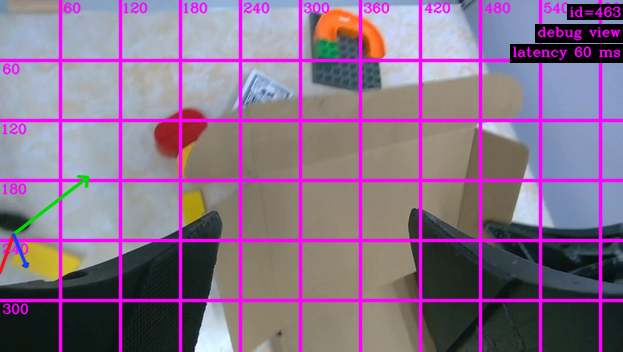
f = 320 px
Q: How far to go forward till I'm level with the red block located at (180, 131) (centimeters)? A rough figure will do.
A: 19
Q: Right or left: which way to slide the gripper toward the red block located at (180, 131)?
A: left
